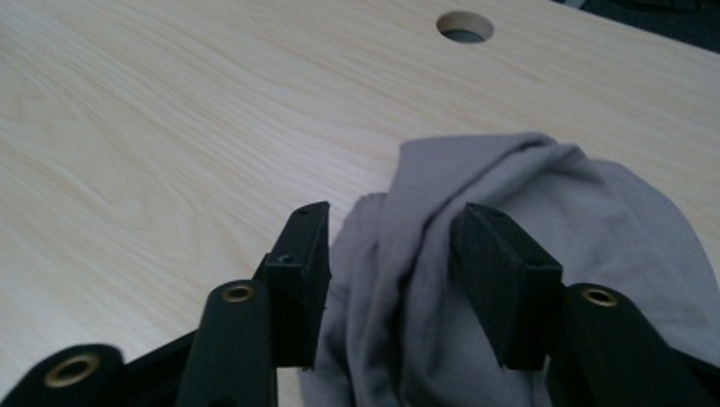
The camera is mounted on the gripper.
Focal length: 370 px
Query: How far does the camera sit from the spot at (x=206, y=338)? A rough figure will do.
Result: around 2 in
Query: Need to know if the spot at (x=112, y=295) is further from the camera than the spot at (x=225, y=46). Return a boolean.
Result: false
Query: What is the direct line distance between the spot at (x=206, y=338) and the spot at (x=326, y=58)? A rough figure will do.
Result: around 11 in
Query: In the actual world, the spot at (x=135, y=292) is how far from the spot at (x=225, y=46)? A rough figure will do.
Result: around 8 in
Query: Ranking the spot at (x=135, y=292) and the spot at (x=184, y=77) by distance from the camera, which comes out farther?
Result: the spot at (x=184, y=77)
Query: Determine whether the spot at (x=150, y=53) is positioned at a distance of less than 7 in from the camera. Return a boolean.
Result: false
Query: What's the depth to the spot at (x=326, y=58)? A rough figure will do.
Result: around 12 in
